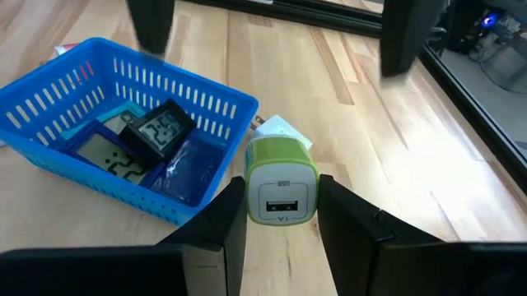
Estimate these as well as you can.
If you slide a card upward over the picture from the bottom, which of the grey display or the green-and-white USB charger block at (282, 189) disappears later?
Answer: the grey display
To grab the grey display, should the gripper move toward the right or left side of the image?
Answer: left
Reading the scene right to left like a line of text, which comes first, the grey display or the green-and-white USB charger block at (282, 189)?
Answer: the green-and-white USB charger block
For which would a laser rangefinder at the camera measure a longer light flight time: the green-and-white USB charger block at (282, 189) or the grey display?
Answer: the grey display
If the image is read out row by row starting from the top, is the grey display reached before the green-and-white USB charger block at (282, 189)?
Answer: yes
